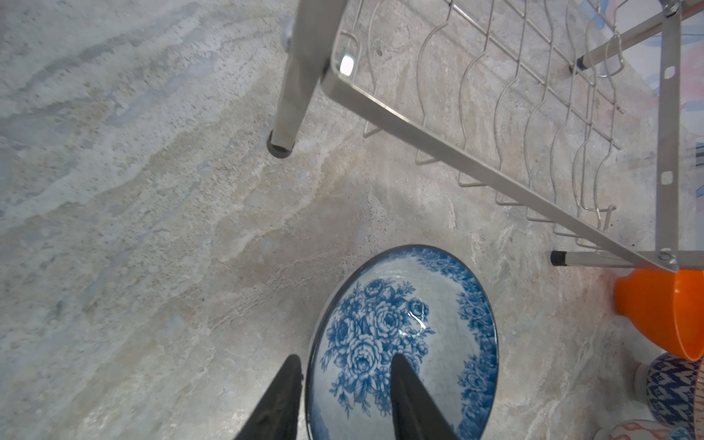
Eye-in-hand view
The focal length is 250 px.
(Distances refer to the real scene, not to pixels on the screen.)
The point at [282, 215] and the point at [298, 27] are 10.0 cm apart.
From the lens, the point at [387, 20] is about 19.4 cm away.
The distance from the camera to the point at [554, 385] is 25.7 cm.
Of the point at [610, 52] and the point at [282, 215], the more distant from the viewpoint is the point at [610, 52].
A straight line from the point at [430, 381] to the point at [387, 20] would be 25.0 cm long.
Of the point at [430, 381] and the point at [298, 27], the one with the larger depth is the point at [430, 381].
The camera is separated from the point at [302, 186] by 16.0 cm.
Between the point at [554, 385] and the point at [610, 52], the distance is 34.9 cm.
